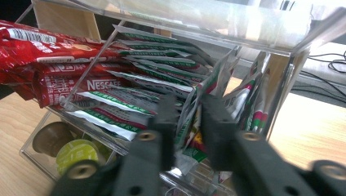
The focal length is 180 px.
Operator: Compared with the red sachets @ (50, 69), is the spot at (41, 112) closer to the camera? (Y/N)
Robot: N
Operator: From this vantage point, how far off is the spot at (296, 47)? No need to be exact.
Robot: around 0.10 metres
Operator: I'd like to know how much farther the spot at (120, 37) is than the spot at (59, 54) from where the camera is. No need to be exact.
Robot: around 0.03 metres
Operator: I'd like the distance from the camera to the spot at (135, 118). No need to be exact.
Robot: around 0.11 metres
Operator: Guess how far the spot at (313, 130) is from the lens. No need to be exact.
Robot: around 0.36 metres
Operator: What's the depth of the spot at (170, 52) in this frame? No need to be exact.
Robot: around 0.14 metres
